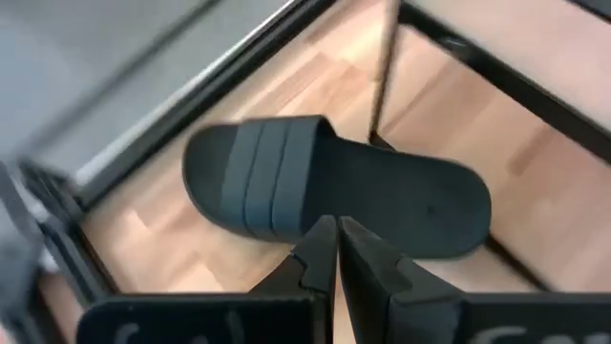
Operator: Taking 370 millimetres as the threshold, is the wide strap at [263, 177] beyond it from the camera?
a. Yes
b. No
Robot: b.
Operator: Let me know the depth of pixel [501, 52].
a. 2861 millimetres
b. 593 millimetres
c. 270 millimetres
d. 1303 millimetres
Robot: c.
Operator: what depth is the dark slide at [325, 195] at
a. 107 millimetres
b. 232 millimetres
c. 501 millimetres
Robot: b.
